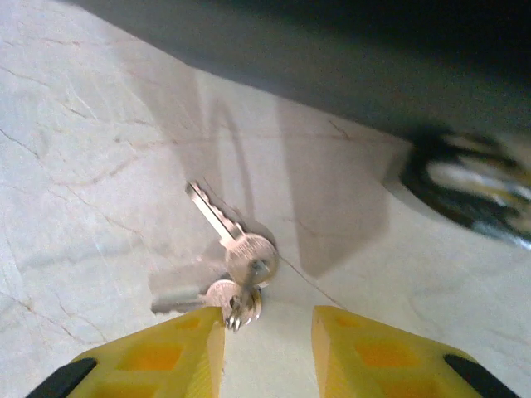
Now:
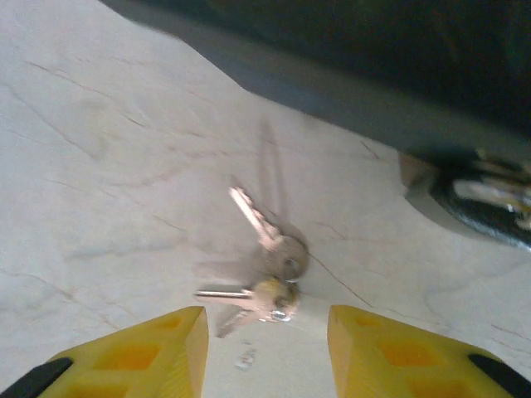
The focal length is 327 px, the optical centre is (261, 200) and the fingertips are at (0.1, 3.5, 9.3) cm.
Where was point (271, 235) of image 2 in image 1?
[233, 234]
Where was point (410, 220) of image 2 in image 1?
[390, 211]
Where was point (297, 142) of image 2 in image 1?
[255, 124]
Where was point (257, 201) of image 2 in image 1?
[214, 195]
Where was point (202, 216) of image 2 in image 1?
[155, 216]
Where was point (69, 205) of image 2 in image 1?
[17, 208]
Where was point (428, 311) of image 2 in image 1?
[415, 316]
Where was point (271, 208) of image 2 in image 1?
[231, 203]
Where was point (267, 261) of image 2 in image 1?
[230, 264]
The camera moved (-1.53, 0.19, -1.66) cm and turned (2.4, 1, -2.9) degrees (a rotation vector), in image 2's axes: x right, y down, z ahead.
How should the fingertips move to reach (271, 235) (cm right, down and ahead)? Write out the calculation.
Same point in image 1: (233, 234)
Lens distortion: small
With the camera's turn undone = (233, 234) rotated by (-2.4, -1, 2.9) degrees = (225, 246)
Disparity in x = 225 - 271 = -46 px
Pixels from centre = 225 - 261 = -36 px
Depth = (focal length · move right - pixels from centre · move ahead) / disparity = (327 · (-1.53) - (-36) · (-1.66)) / (-46) = (-500.31 - 59.76) / (-46) = -560.07 / (-46) = 12.2 cm
Right of the camera = (x - centre x) · depth / focal length = (271 - 261) · 12.2 / 327 = 0.4 cm
Down from the camera = (y - centre y) · depth / focal length = (235 - 200) · 12.2 / 327 = 1.3 cm
From the fingertips = (right, down, depth) - fingertips = (0.4, 1.3, 12.2) - (0.1, 3.5, 9.3) = (0.3, -2.2, 2.9) cm
Between the fingers? no
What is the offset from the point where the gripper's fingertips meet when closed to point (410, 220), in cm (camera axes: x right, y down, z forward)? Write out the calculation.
Same point in image 1: (390, 211)
Lens distortion: small
With the camera's turn undone = (390, 211) rotated by (-2.4, -1, 2.9) degrees = (383, 231)
Disparity in x = 383 - 410 = -27 px
Pixels from centre = 383 - 261 = 122 px
Depth = (focal length · move right - pixels from centre · move ahead) / disparity = (327 · (-1.53) - 122 · (-1.66)) / (-27) = (-500.31 - (-202.52)) / (-27) = -297.79 / (-27) = 11.0 cm
Right of the camera = (x - centre x) · depth / focal length = (410 - 261) · 11.0 / 327 = 5.0 cm
Down from the camera = (y - centre y) · depth / focal length = (220 - 200) · 11.0 / 327 = 0.7 cm
From the fingertips = (right, down, depth) - fingertips = (5.0, 0.7, 11.0) - (0.1, 3.5, 9.3) = (4.9, -2.8, 1.7) cm
Between the fingers? no
